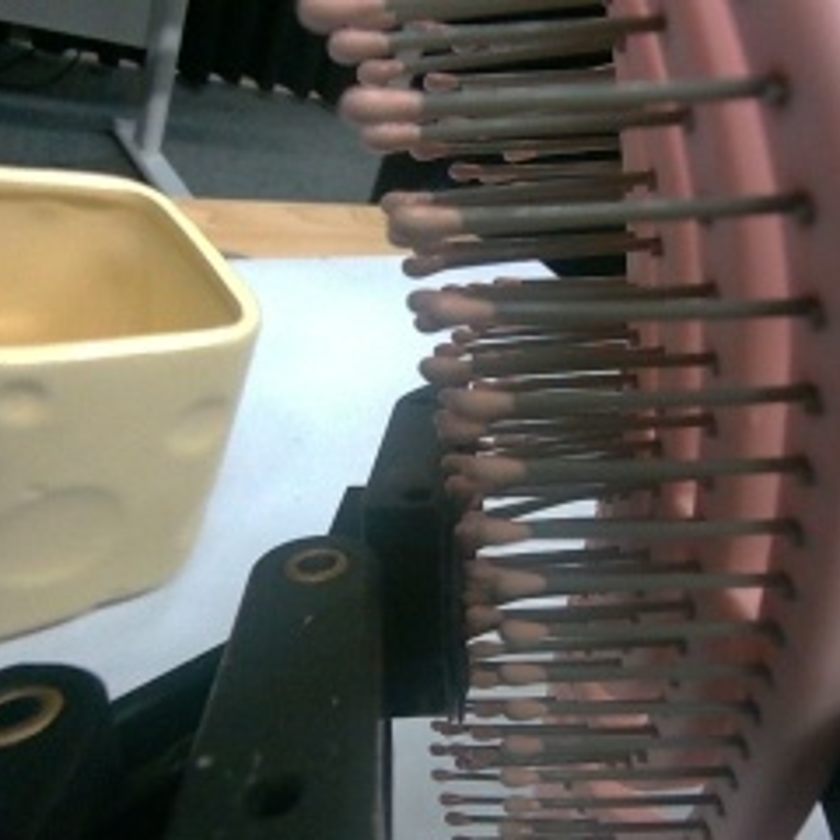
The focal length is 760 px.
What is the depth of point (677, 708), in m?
0.073
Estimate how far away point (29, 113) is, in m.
1.645
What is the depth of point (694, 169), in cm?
6.2
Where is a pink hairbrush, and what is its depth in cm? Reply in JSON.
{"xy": [722, 393], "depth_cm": 6.0}
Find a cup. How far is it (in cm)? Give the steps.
Pixel: (50, 313)
Edge pixels: (47, 173), (47, 624)
Span in the image = 624 - 173 = 451 px
Real span ≈ 13.1 cm
Distance from the camera = focal length · real span / span in the image = 760 · 13.1 / 451 = 22.1 cm
